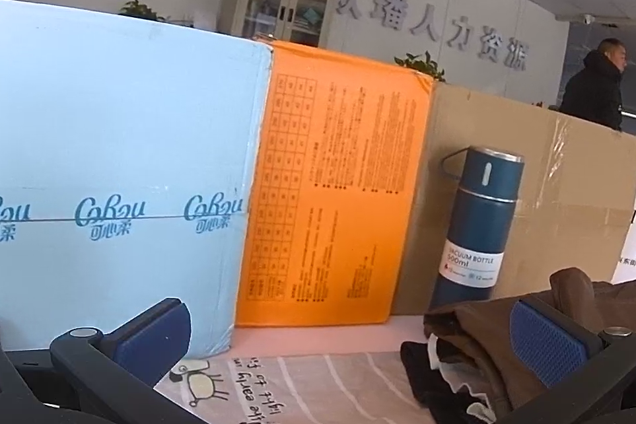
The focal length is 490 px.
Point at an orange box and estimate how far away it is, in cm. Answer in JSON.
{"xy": [344, 125], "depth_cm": 47.9}
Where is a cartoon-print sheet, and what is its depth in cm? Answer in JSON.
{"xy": [341, 393], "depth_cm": 39.5}
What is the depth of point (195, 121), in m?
0.347
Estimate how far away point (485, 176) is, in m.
0.482
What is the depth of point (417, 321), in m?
0.561
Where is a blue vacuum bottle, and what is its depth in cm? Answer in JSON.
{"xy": [483, 205], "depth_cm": 48.7}
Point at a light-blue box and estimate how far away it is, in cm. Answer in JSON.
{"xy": [51, 170], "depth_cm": 27.7}
